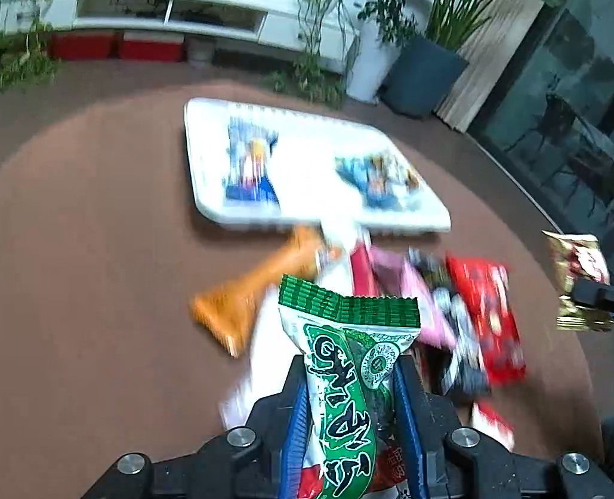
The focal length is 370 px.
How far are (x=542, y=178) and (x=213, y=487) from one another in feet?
8.94

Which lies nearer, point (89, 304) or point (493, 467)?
point (493, 467)

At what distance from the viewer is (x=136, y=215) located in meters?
0.28

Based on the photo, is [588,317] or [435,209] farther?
[435,209]

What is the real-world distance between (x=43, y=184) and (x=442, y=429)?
349 mm

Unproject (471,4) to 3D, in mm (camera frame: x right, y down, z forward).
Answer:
(898, -1461, 1652)

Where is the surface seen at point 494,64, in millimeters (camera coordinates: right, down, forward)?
(1198, -1264, 2001)

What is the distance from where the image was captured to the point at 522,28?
1.80 metres

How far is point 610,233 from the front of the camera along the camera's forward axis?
5.675 ft

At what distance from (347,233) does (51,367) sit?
243 millimetres

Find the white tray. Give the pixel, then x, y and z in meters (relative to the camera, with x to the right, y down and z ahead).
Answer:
(208, 202), at (-0.076, -0.037, 0.276)

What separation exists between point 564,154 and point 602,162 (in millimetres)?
283

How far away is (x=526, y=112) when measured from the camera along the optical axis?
2164 mm

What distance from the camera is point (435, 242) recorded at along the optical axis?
40.3cm

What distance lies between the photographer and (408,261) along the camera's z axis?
30.6cm

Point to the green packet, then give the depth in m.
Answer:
(348, 403), 0.105 m

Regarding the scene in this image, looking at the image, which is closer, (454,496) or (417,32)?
(454,496)

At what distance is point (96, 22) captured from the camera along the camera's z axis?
4.255 feet

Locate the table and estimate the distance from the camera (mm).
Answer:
[64, 308], 202 mm

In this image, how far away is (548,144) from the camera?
2.10m
